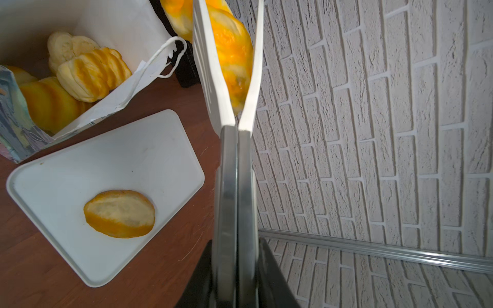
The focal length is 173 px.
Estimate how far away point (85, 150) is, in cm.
36.9
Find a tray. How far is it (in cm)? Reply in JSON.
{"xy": [120, 150], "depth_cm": 42.3}
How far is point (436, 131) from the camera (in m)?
0.475
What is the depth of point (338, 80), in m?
0.533
